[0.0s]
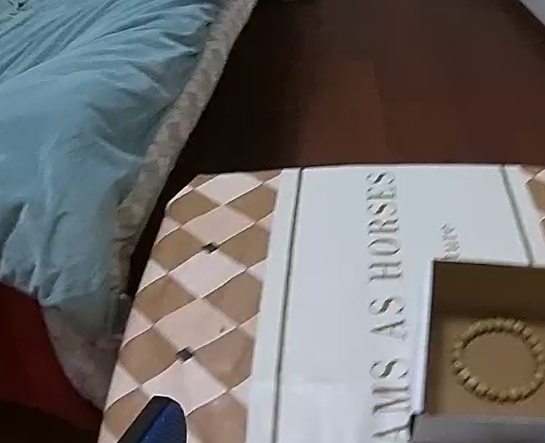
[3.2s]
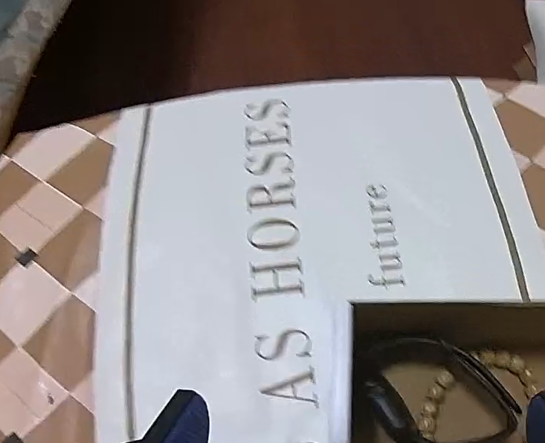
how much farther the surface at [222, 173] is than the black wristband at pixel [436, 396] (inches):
3.4
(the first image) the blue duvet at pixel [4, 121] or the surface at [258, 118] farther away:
surface at [258, 118]
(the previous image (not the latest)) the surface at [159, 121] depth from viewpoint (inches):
25.1
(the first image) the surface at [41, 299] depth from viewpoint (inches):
16.1
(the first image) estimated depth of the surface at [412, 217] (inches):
17.3
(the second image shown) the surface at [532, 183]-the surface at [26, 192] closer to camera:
surface at [532, 183]
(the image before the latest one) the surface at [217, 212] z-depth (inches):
19.5
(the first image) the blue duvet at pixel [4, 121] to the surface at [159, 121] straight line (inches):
9.7
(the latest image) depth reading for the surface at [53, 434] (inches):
8.8
